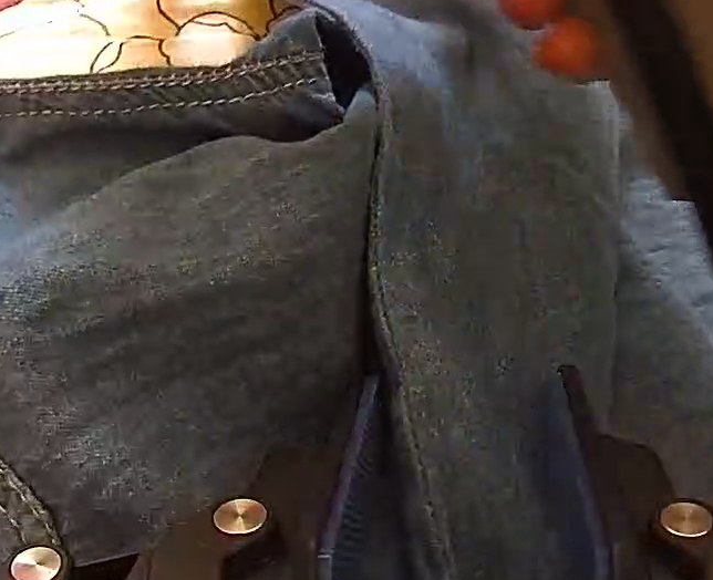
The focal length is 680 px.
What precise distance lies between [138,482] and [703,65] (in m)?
0.109

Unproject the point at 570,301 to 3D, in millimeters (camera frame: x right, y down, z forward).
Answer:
(45, 3, 139)

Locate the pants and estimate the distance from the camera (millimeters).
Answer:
(40, 297), 104 millimeters

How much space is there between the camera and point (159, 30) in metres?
0.184

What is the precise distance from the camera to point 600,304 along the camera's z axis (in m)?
0.142

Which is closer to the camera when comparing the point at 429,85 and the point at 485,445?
the point at 485,445

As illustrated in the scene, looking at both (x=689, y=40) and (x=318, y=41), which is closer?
(x=689, y=40)

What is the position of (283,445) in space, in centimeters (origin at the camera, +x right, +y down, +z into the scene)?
(-1.2, 2.5, 10.6)

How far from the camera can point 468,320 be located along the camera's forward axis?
0.409ft

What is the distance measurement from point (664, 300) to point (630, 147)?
0.048m

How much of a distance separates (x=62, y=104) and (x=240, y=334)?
0.067 m

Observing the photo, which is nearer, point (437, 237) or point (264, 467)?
point (264, 467)

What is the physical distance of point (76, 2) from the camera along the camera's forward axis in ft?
0.596

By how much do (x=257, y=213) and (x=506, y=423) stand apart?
0.058 meters

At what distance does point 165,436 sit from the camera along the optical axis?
0.101m

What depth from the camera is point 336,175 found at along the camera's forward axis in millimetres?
122

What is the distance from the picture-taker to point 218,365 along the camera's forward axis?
10.7 centimetres

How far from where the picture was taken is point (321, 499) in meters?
0.086
